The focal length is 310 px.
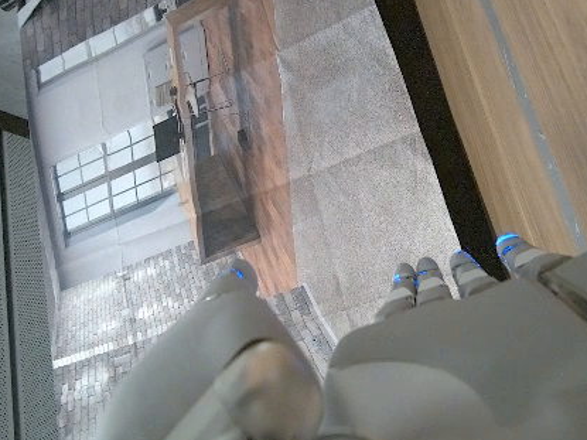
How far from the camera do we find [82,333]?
2.239 ft

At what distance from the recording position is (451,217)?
1.512 ft

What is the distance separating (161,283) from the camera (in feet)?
2.059

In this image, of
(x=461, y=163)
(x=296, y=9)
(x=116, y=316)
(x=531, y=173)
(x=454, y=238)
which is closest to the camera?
(x=531, y=173)

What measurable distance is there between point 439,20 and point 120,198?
25.51 inches

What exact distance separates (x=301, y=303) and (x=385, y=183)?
22.5cm

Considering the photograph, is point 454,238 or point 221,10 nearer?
point 454,238

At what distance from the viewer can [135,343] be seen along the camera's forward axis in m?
0.632

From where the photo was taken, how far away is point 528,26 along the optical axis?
20.3 centimetres

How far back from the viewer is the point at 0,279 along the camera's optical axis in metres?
1.309

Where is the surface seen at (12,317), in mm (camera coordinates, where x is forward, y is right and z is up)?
(1307, -968, -318)

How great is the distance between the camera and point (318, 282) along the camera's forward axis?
50.8 centimetres

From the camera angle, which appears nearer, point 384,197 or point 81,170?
point 384,197

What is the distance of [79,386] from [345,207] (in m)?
0.588

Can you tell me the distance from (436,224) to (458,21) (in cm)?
24.6

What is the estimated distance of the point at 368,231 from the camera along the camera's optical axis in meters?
0.487

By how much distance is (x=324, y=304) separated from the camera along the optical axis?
49.9 centimetres

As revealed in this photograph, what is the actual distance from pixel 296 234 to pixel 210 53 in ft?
1.275

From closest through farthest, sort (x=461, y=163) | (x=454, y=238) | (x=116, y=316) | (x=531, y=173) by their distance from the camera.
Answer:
(x=531, y=173) → (x=454, y=238) → (x=461, y=163) → (x=116, y=316)

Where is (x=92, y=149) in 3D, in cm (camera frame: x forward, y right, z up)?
(74.6, -40.8, 13.6)

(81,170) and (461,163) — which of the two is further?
(81,170)

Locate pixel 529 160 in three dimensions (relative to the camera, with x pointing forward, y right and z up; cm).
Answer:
(25.4, 21.7, 5.0)

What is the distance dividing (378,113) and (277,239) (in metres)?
0.259
